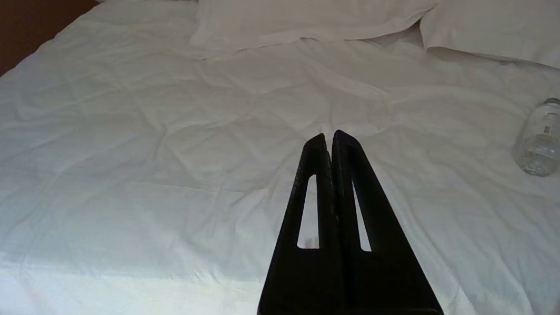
Q1. Tell me the distance from the camera to the point at [7, 202].
A1. Depth: 59.5 cm.

Q2. Tell me the distance from the camera to the point at [29, 213].
A2. Depth: 57.8 cm.

Q3. Tell me the distance from the camera to the point at [334, 68].
A3. Depth: 83.0 cm.

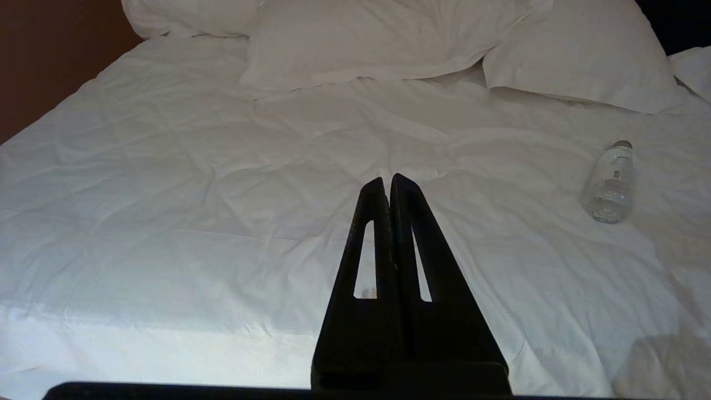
Q4. Tell me the distance from the camera to the point at [689, 308].
A4. Depth: 47.4 cm.

Q5. Tell me the distance from the camera to the point at [354, 149].
A5. Depth: 73.1 cm.

Q6. Tell me the distance from the camera to the point at [188, 153].
A6. Depth: 73.0 cm.

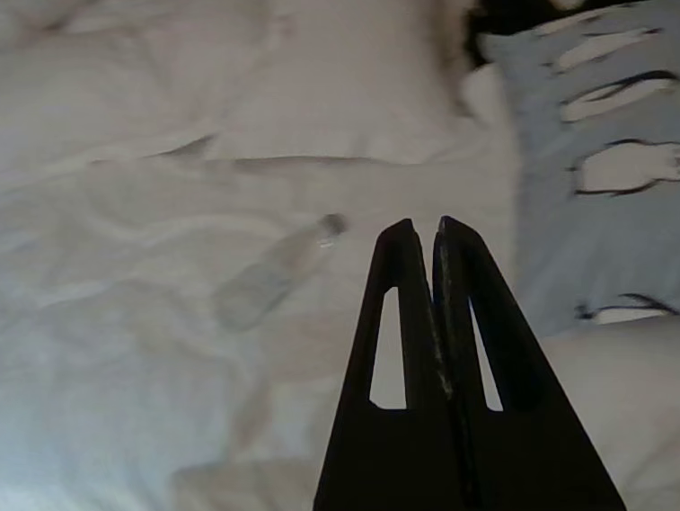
Q7. Tell me the distance from the camera to the point at [664, 1].
A7. Depth: 69.9 cm.

Q8. Tell me the distance from the camera to the point at [224, 468].
A8. Depth: 65.9 cm.

Q9. Tell me the distance from the camera to the point at [47, 29].
A9. Depth: 152.4 cm.

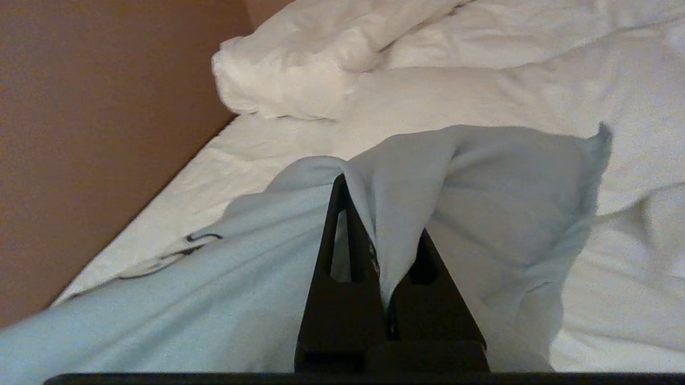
Q10. Tell me the distance from the camera to the point at [403, 72].
A10. Depth: 81.3 cm.

Q11. Tell me the distance from the camera to the point at [16, 145].
A11. Depth: 121.9 cm.

Q12. Tell me the distance from the camera to the point at [515, 94].
A12. Depth: 68.3 cm.

